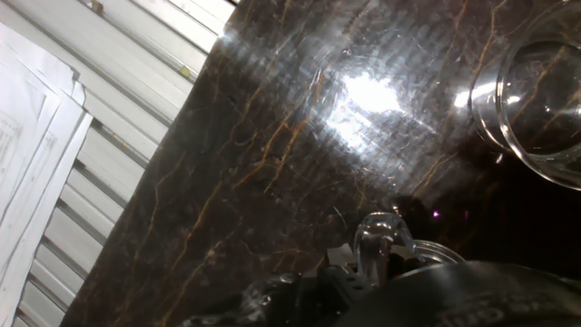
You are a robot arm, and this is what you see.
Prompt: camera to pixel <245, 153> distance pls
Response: around 339 millimetres

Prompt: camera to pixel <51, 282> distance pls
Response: around 416 millimetres

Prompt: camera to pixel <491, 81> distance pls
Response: around 279 millimetres

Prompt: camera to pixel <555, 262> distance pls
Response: around 285 millimetres

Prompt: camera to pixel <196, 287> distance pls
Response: around 366 millimetres

